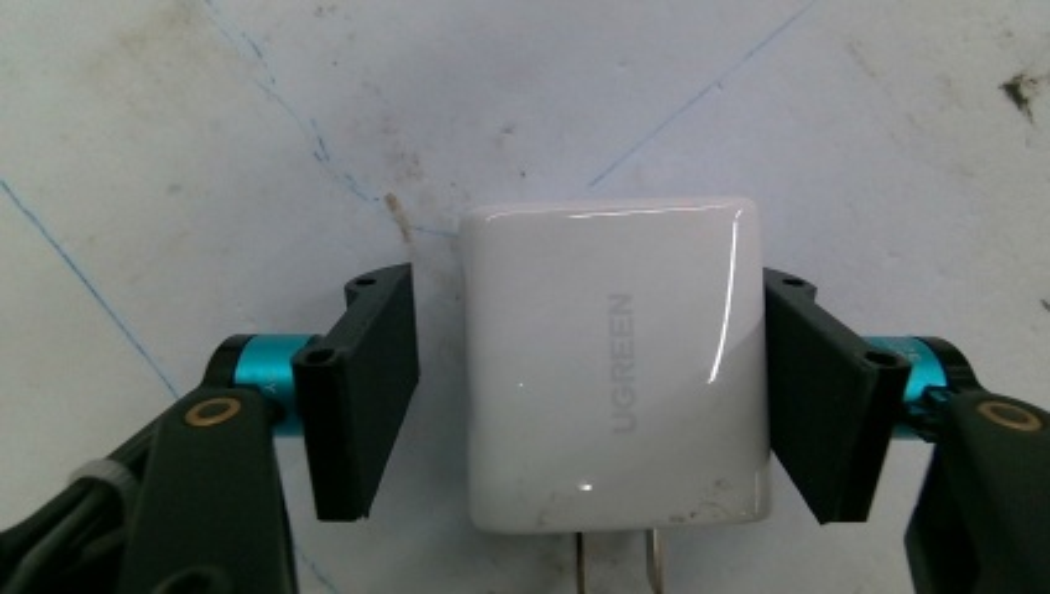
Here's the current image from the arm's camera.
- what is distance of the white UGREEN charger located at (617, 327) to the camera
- Around 3.3 inches
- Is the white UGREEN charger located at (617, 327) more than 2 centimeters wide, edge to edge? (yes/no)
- Yes
